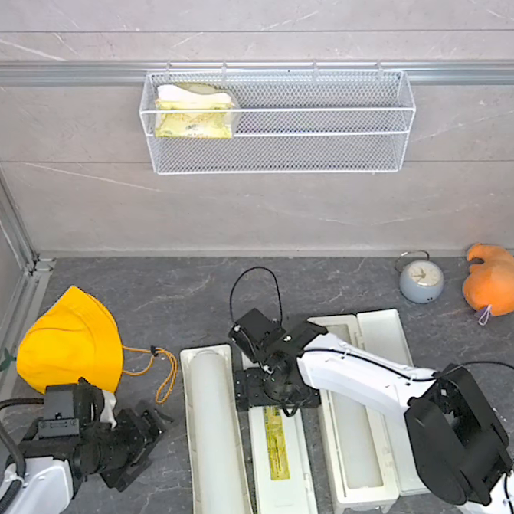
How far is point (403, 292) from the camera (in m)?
1.150
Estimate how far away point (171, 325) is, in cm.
111.6
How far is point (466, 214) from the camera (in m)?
1.184
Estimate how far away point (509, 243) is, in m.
1.252
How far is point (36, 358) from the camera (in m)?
1.043
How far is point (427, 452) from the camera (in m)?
0.580
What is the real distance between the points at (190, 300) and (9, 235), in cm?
41.7
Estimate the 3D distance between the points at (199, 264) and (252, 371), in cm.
38.2
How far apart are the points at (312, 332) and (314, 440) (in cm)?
28.0
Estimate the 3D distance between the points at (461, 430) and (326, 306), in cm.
55.7
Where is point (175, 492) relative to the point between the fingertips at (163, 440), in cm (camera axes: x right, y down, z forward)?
1.6, 8.8, 1.8
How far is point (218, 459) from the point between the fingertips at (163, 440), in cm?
9.2
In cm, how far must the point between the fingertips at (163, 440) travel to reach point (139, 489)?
9.8
